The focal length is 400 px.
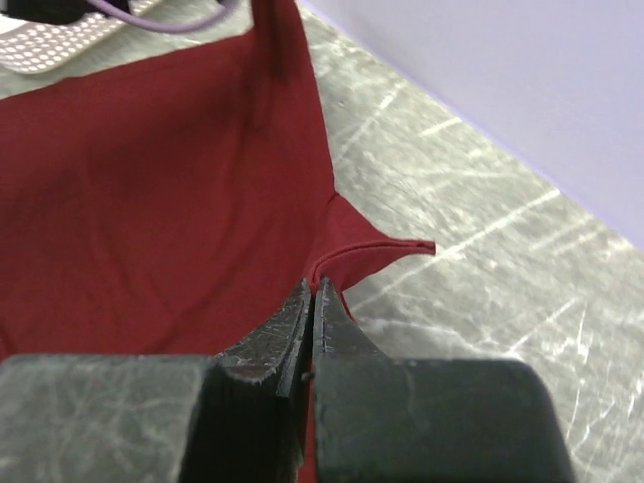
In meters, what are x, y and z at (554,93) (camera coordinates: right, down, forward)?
(0.232, -0.151, 0.404)

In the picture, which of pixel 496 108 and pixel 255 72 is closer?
pixel 496 108

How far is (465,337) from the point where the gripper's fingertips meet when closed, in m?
0.302

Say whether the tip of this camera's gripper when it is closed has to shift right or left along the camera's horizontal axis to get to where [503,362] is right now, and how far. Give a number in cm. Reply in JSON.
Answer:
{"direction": "right", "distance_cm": 2.0}

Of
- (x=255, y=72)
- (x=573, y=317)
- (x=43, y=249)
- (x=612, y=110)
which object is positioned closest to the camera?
(x=612, y=110)

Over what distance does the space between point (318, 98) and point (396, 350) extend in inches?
12.73

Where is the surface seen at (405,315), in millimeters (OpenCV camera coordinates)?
(78, 79, 412)

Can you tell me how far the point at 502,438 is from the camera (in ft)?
0.097

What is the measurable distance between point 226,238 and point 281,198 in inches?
3.07

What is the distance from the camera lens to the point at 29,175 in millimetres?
480

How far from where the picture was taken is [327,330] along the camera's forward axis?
9.4 centimetres

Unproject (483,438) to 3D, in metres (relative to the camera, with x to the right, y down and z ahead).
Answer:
(0.012, 0.015, 0.030)

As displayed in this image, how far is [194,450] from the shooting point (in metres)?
0.031

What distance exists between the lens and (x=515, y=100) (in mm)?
445

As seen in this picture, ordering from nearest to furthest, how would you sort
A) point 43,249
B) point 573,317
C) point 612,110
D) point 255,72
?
1. point 612,110
2. point 573,317
3. point 43,249
4. point 255,72

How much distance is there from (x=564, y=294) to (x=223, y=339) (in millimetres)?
360

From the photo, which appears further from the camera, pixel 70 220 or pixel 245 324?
pixel 70 220

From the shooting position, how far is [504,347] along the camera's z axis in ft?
1.306

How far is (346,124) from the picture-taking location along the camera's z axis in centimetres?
51.0

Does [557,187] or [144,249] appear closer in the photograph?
[144,249]

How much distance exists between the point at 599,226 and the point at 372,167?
0.270 metres

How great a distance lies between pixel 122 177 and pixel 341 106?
0.289m

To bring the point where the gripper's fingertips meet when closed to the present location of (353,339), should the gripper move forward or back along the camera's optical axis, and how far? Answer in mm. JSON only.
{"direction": "back", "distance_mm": 61}

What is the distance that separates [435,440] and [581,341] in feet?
1.493

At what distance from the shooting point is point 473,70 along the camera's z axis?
46.1 cm

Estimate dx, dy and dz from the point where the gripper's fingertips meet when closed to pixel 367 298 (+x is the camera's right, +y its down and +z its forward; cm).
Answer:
(4.5, 4.4, 26.9)

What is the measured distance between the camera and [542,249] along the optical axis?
44.0 cm
